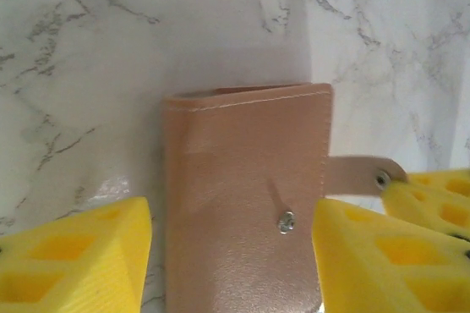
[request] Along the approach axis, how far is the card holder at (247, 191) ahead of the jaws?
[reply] Something like 0.7in.
